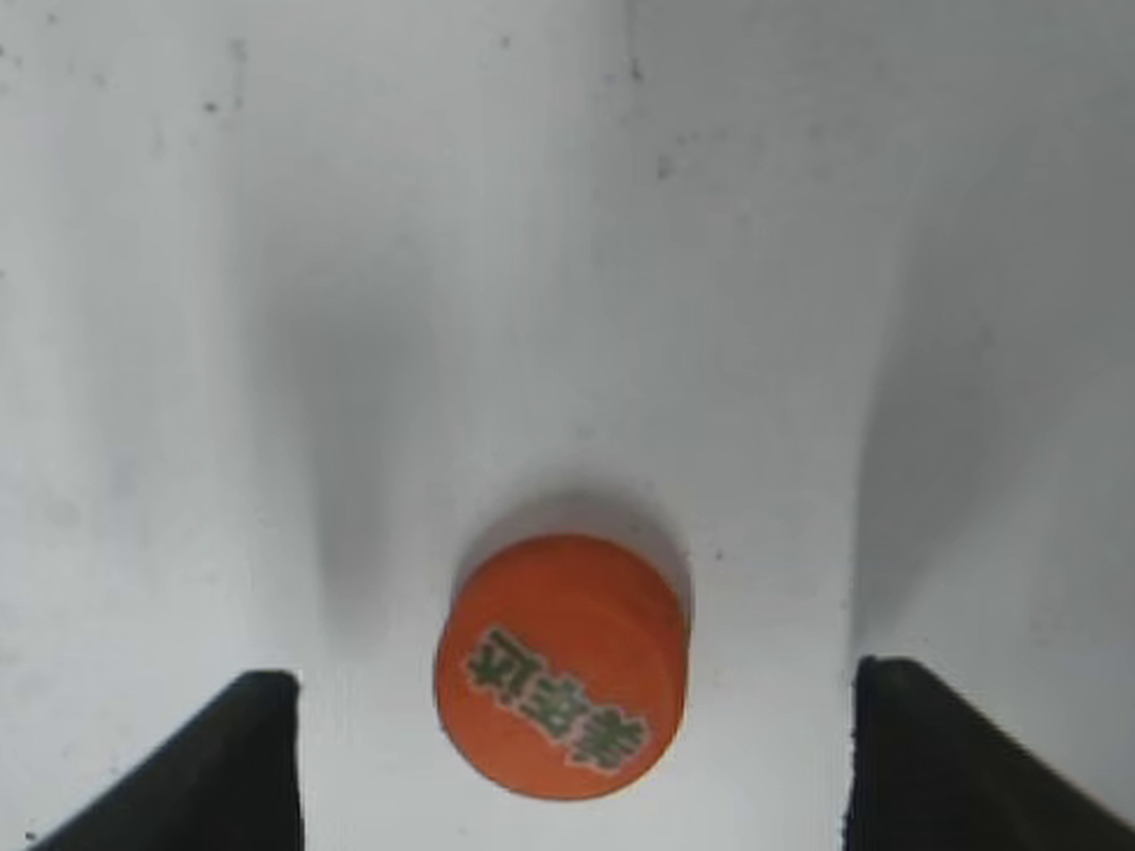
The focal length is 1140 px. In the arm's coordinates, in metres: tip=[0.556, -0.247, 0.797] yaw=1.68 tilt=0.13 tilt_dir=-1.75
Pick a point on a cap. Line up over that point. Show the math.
Cap: at (564, 666)
Spot straight below the gripper: (583, 725)
Offset right in the image ≈ -0.002 m
Offset up in the image ≈ 0.007 m
Image right, in the arm's axes = (cos(yaw), sin(yaw)) = (cos(1.68), sin(1.68)) = (-0.109, 0.994)
Image up, in the arm's axes = (-sin(yaw), cos(yaw)) = (-0.994, -0.109)
Move = offset right · image right + offset up · image up = -0.002 · (-0.109, 0.994) + 0.007 · (-0.994, -0.109) = (-0.007, -0.003) m
Target = tip + move = (0.556, -0.247) + (-0.007, -0.003) = (0.549, -0.250) m
Length of the move = √((-0.007)² + (-0.003)²) = 0.008 m
Lined up before moving (within 0.02 m)? 0.008 < 0.02, so yes
